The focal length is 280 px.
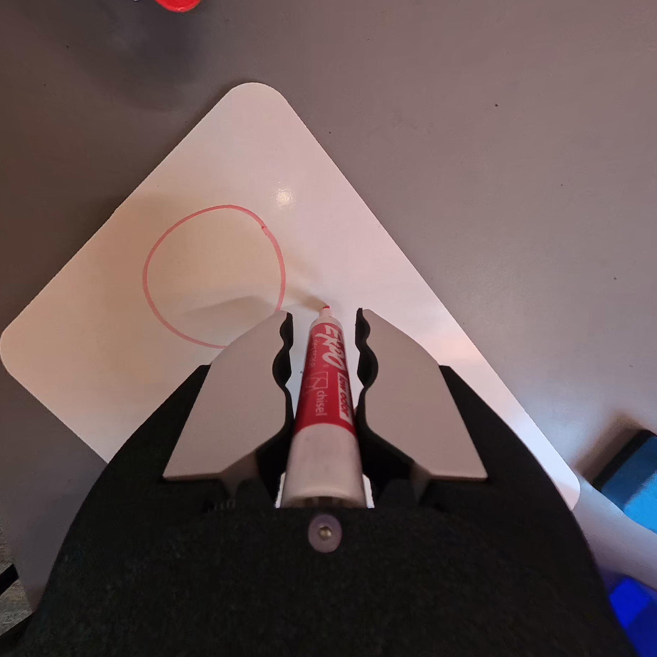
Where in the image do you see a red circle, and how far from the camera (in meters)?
[145, 272], 0.165 meters

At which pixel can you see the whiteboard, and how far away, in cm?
(334, 177), 15.6 cm

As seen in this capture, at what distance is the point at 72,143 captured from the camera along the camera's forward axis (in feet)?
0.507

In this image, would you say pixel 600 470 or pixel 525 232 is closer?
pixel 525 232

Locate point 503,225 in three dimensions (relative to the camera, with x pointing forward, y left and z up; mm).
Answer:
(159, -96, 56)

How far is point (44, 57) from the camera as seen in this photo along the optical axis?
0.147 meters

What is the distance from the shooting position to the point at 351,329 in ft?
0.557

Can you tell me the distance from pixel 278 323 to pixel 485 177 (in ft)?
0.448

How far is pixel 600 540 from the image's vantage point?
19.3 cm

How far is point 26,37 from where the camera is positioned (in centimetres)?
14.6

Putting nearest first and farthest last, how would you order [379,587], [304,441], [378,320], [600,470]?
[379,587], [304,441], [378,320], [600,470]

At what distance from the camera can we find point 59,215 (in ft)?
0.529

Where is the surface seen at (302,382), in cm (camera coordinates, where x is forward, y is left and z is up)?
(9.5, 0.9, -1.8)

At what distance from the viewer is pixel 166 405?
79 millimetres

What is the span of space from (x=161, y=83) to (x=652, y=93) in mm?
250

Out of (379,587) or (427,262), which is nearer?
(379,587)

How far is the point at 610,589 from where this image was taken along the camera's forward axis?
0.653ft

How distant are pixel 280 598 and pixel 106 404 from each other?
0.193 m

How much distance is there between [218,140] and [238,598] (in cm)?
18.4

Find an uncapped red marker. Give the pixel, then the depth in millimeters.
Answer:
[325, 382], 87 millimeters
